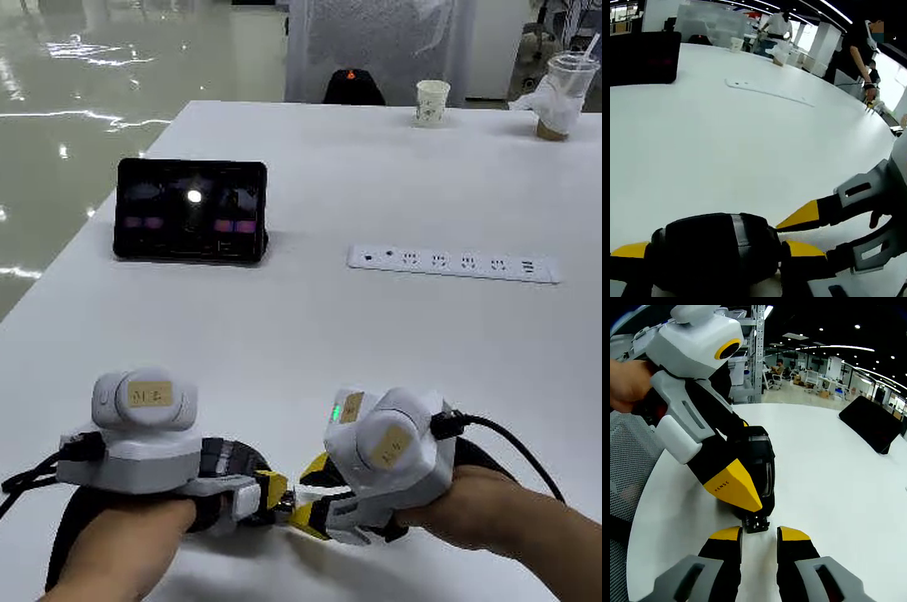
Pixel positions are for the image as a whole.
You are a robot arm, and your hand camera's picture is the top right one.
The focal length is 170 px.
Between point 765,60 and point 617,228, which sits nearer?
point 617,228

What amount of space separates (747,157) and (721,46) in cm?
97.1

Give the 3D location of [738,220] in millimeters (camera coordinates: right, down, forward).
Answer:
(-9, 37, 81)

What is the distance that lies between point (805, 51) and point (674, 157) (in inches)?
258.71

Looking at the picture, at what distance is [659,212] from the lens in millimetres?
139

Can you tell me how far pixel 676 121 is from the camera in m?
0.245

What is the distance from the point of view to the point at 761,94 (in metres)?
0.438

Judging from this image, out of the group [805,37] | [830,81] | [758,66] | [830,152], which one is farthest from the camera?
[805,37]

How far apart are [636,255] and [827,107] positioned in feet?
2.233

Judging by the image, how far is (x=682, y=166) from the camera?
0.190 meters

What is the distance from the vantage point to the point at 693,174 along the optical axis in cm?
18.9

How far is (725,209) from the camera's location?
17.2 cm

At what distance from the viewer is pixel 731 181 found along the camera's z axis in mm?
203

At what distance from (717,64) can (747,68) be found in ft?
0.383

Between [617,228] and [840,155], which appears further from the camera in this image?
[840,155]

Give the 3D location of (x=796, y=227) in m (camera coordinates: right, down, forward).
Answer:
(0.039, 0.072, 0.145)

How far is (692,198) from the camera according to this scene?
166mm
